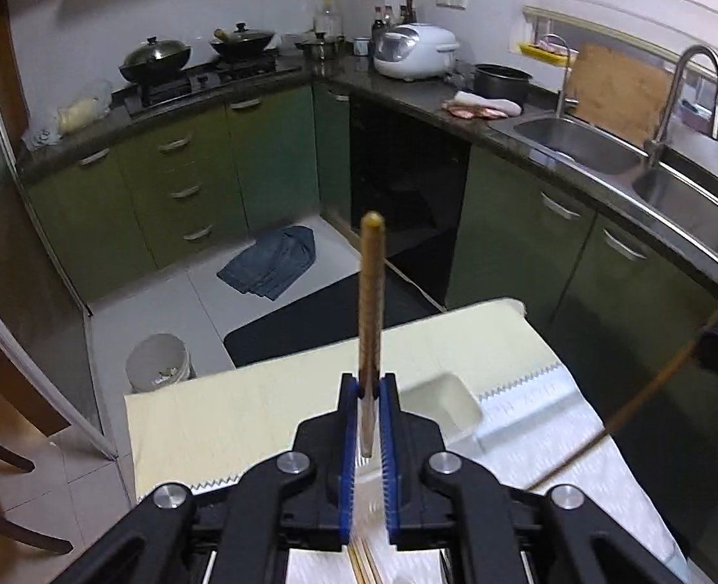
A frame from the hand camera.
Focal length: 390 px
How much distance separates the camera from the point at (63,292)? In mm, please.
1295 mm
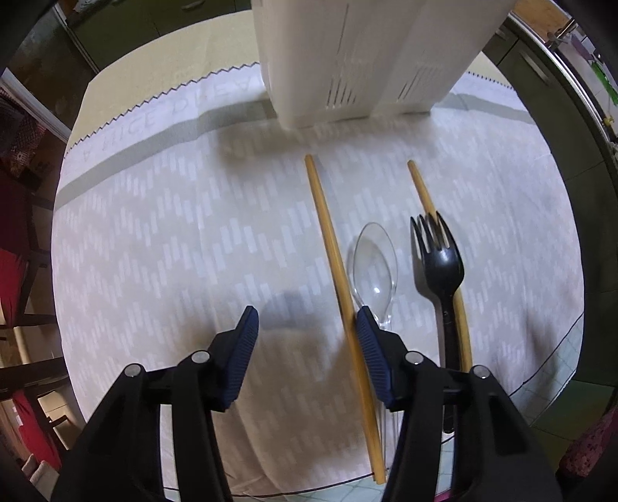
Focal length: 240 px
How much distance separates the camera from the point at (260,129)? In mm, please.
144 mm
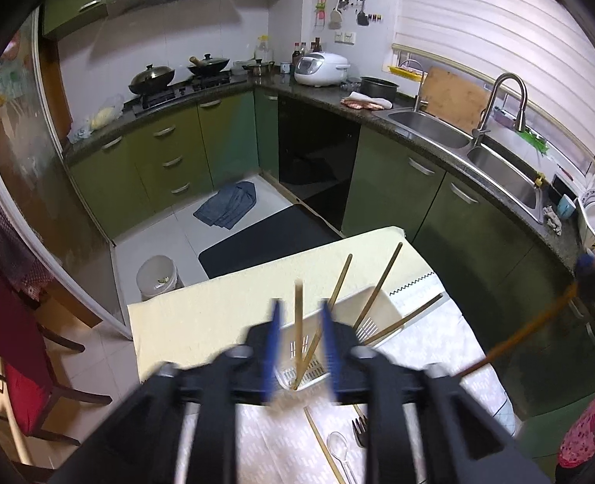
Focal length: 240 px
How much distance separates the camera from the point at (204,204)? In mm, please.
1637 mm
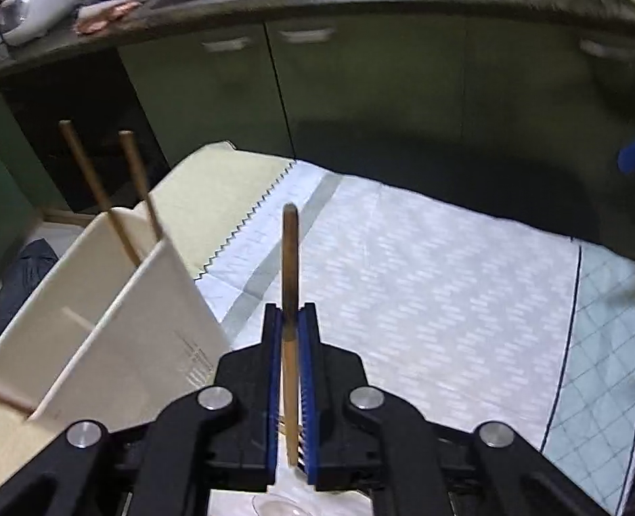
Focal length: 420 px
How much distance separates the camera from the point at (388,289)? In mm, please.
367 mm
